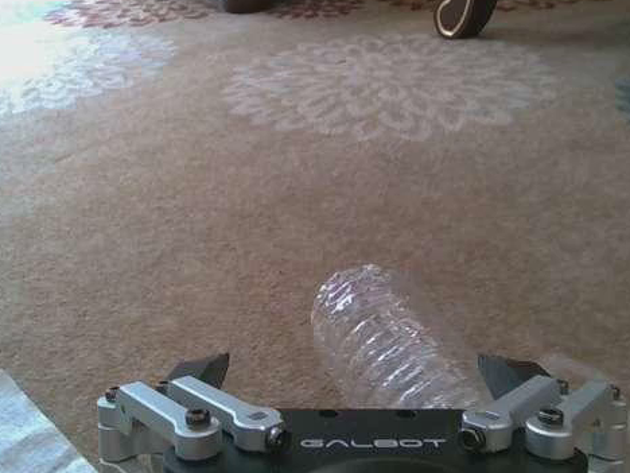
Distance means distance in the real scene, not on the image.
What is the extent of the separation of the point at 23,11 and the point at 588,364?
5.268 ft

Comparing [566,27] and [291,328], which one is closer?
[291,328]

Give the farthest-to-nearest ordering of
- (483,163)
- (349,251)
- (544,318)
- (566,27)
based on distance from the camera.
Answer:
(566,27)
(483,163)
(349,251)
(544,318)

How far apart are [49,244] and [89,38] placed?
798 mm

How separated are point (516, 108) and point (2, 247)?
1.769ft

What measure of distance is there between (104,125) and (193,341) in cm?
43.1

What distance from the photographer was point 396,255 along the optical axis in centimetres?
38.9

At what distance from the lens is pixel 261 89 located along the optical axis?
72.5 cm

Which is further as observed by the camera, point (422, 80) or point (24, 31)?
point (24, 31)

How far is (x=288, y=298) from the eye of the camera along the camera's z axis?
0.359m

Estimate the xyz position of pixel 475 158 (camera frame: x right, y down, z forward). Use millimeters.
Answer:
(156, -75, 506)

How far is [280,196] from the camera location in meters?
0.478

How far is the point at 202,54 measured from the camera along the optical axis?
0.908m

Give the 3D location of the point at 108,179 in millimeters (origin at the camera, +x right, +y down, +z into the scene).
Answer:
(-207, -57, 533)

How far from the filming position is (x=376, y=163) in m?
0.513

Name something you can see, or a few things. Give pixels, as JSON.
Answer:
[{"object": "ribbed bottle", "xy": [389, 347]}]

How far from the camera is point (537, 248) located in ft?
1.243

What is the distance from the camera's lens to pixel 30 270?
0.414m
